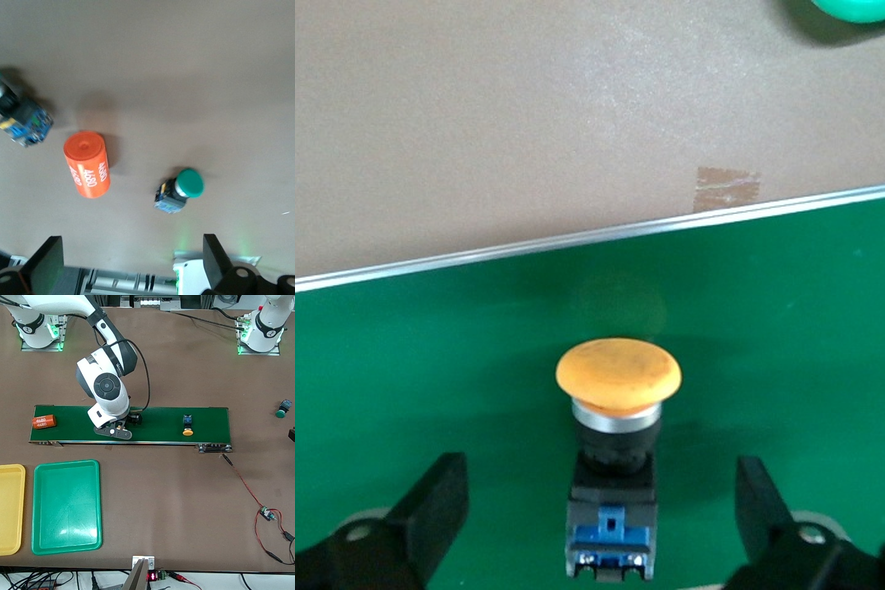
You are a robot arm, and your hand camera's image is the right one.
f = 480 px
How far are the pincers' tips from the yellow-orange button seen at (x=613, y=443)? 0.9 in
